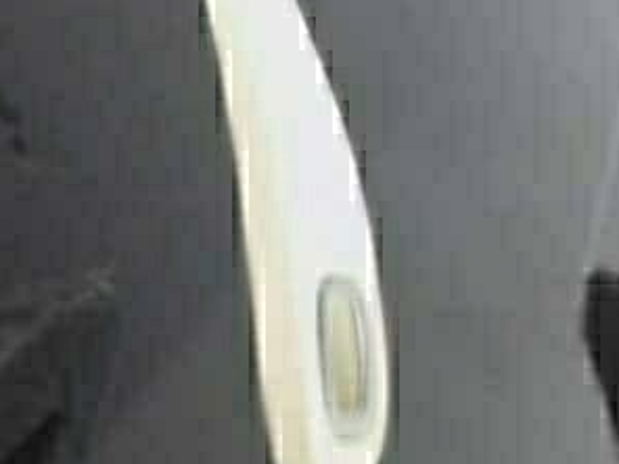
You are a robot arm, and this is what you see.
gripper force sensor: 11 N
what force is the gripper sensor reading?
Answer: the gripper force sensor reads 11 N.
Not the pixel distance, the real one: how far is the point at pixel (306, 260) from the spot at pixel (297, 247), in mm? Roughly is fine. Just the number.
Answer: 3
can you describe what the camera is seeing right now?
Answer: a smooth, pale object stretches down through the middle of the view against a plain grey background. there are dark, blurry shapes at the left and right edges, and the picture is pretty soft and blocky.
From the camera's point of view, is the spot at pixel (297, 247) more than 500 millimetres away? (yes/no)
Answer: no
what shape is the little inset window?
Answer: a narrow, rounded rectangle
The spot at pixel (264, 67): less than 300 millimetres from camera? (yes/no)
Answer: yes
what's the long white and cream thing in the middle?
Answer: it looks like a smooth, glossy piece of plastic, but i can't tell exactly what it's part of.
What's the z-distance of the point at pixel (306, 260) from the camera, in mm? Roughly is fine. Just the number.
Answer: 252
